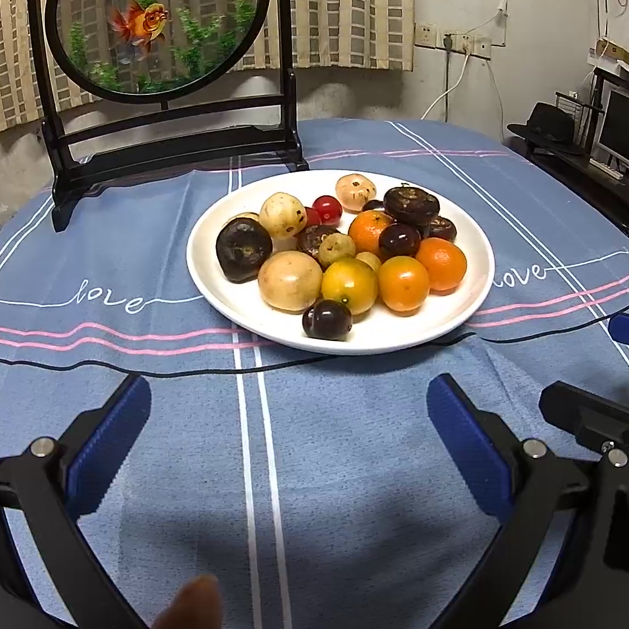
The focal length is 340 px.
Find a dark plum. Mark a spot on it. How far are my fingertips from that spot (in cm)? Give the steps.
Where the fingertips would meet: at (286, 366), depth ≈ 13.1 cm
Dark plum: at (326, 321), depth ≈ 20.2 cm
Ahead = object depth - fingertip depth = 20.2 - 13.1 = 7.1 cm
Right of the fingertips ≈ 2.3 cm
Down from the fingertips ≈ -0.9 cm
Straight-line distance = sqrt(ahead^2 + right^2 + down^2) = sqrt(7.1^2 + 2.3^2 + (-0.9)^2) = 7.5 cm
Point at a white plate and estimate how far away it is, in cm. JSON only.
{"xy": [467, 309], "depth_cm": 19.9}
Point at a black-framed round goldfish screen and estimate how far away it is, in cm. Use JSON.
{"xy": [159, 7], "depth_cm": 31.5}
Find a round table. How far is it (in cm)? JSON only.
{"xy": [9, 369], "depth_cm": 19.9}
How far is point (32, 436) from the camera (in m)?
0.162
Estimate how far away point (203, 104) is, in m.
0.411
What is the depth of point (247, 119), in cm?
103.8
